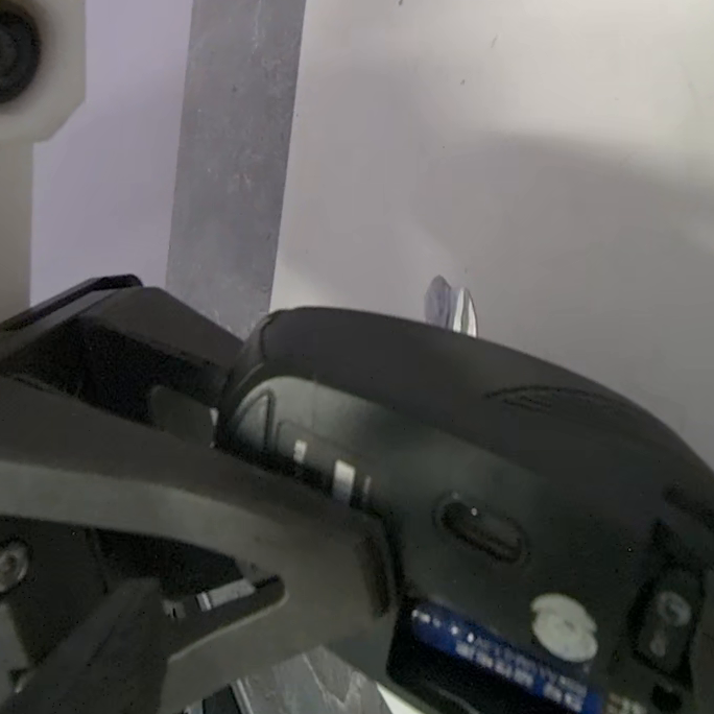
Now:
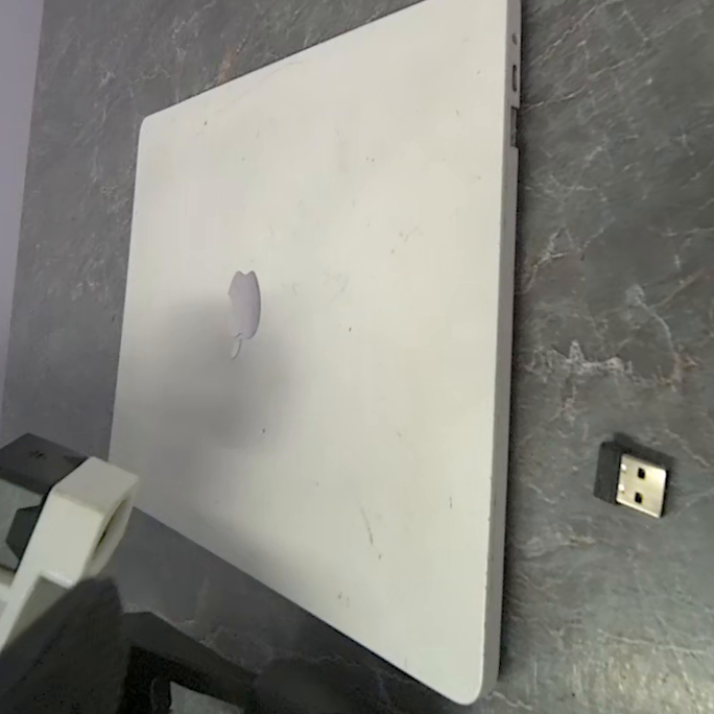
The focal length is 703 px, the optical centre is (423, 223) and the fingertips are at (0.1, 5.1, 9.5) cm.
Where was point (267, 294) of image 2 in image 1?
[484, 322]
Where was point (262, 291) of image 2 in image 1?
[476, 317]
